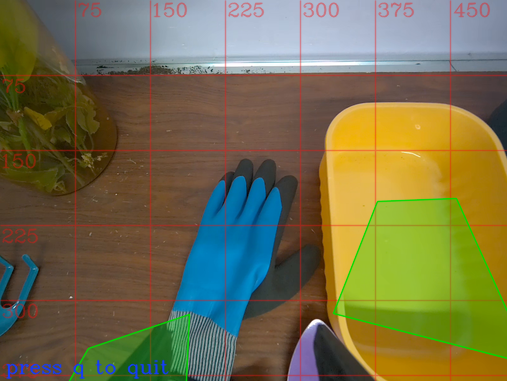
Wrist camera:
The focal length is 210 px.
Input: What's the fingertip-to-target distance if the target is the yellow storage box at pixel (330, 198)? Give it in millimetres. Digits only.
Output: 145
